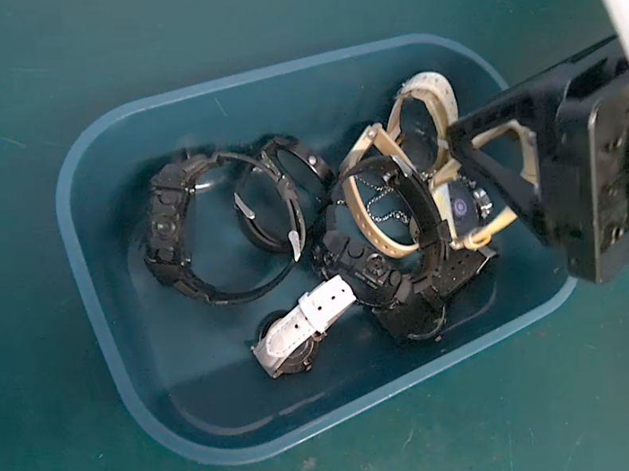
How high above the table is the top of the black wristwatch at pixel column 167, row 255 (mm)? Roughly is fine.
50
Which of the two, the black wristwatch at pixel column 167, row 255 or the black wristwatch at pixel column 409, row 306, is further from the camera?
black wristwatch at pixel column 409, row 306
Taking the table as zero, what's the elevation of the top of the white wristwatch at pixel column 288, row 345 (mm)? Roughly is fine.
58
